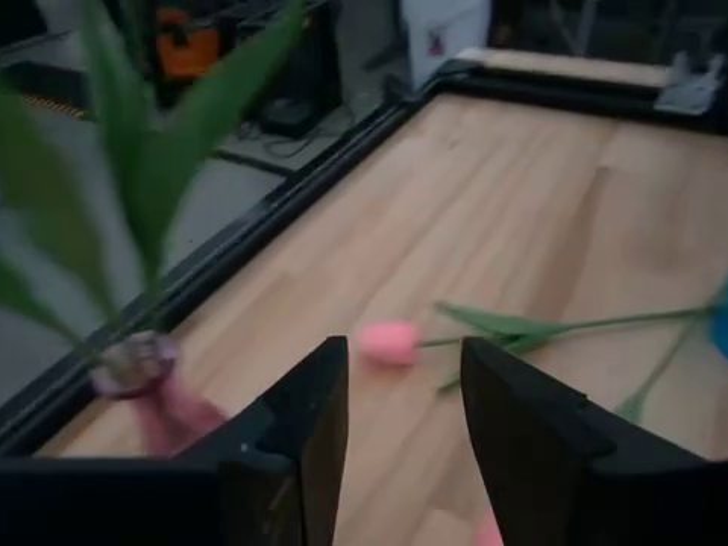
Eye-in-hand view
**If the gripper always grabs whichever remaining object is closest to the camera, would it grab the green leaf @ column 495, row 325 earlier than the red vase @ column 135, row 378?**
no

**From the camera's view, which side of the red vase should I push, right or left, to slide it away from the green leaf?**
right

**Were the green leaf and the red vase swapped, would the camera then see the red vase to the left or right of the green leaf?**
right

